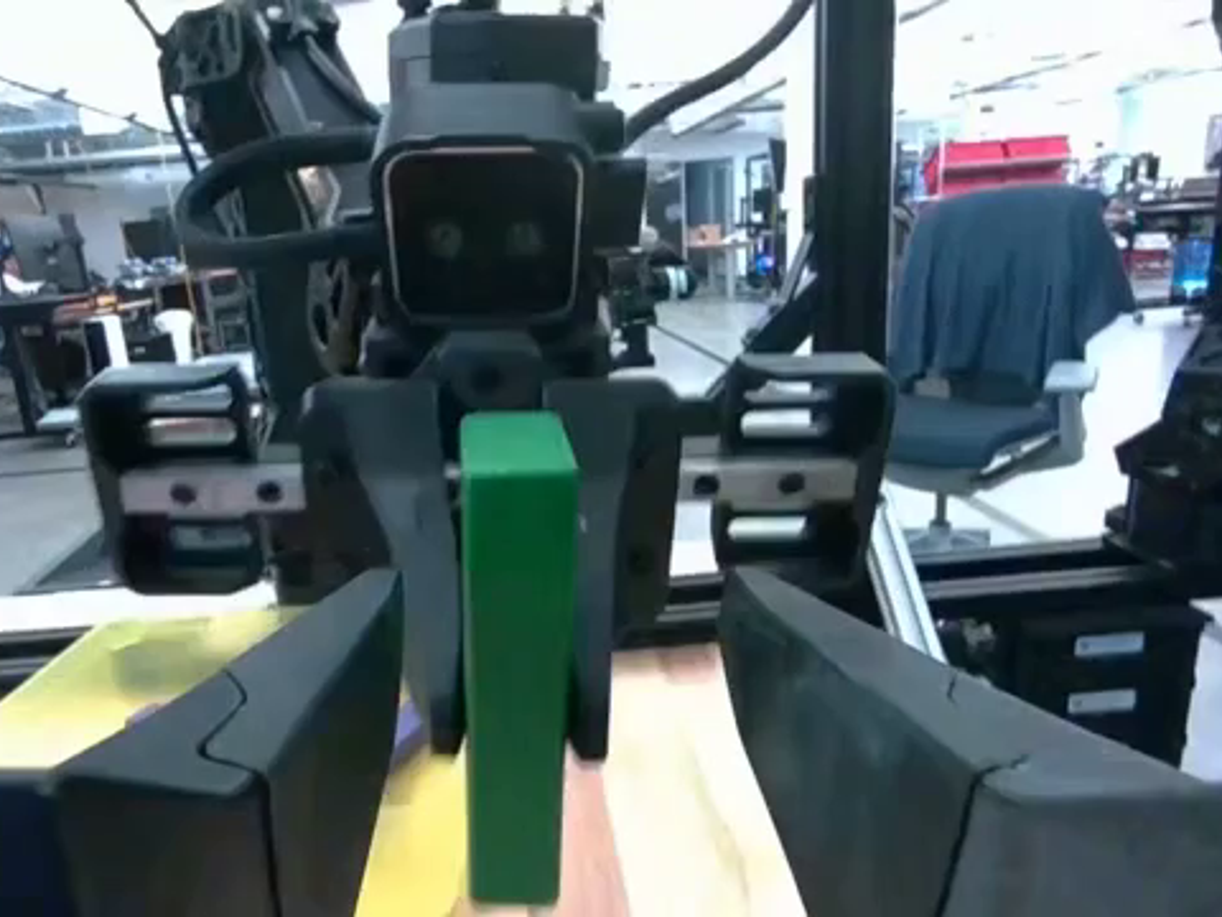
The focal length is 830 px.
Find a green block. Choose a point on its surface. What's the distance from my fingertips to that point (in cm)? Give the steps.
Where the fingertips would meet: pixel (573, 610), depth ≈ 11.0 cm
Green block: pixel (523, 485), depth ≈ 10.6 cm
Ahead = object depth − fingertip depth = 10.6 − 11.0 = -0.4 cm
Right of the fingertips ≈ -0.7 cm
Down from the fingertips ≈ -1.7 cm
Total distance = √(ahead² + right² + down²) = √((-0.4)² + (-0.7)² + (-1.7)²) = 1.9 cm
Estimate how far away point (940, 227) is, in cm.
236.3
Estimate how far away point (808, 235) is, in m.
0.50
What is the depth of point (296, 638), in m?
0.08
